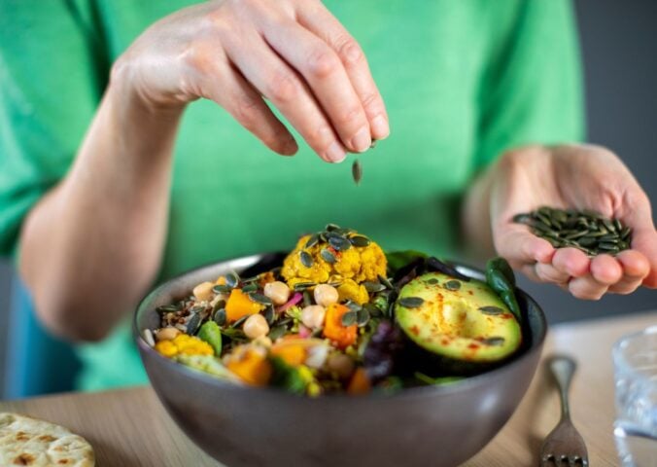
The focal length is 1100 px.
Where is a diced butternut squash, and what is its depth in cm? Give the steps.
Location: (252, 368)
Opposite edges: (230, 360), (270, 376)
Span in the image = √((270 − 230)² + (376 − 360)²) = 43 px
Real span ≈ 2.0 cm
Depth = focal length × real span ÷ span in the image = 1100 × 2.0 ÷ 43 = 51.2 cm
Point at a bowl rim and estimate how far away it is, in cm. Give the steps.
Location: (339, 397)
Opposite edges: (135, 341), (537, 350)
Span in the image = √((537 − 135)² + (350 − 341)²) = 402 px
Real span ≈ 18.4 cm
Depth = focal length × real span ÷ span in the image = 1100 × 18.4 ÷ 402 = 50.3 cm
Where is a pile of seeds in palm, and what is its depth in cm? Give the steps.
Location: (578, 230)
Opposite edges: (513, 217), (631, 240)
Span in the image = √((631 − 513)² + (240 − 217)²) = 120 px
Real span ≈ 7.2 cm
Depth = focal length × real span ÷ span in the image = 1100 × 7.2 ÷ 120 = 66.0 cm
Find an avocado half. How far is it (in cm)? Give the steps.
Location: (457, 323)
Opposite edges: (398, 296), (515, 350)
Span in the image = √((515 − 398)² + (350 − 296)²) = 129 px
Real span ≈ 6.5 cm
Depth = focal length × real span ÷ span in the image = 1100 × 6.5 ÷ 129 = 55.4 cm
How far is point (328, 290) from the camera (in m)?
0.586
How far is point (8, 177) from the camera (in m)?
0.867
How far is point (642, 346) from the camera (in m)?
0.623
